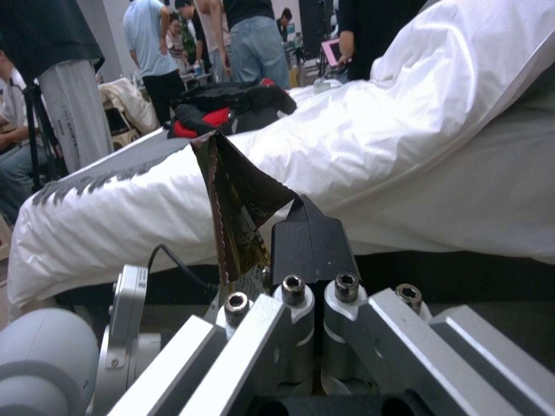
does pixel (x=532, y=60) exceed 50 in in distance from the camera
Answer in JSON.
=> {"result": false}
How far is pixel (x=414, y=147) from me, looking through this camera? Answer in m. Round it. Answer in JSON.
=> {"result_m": 0.56}
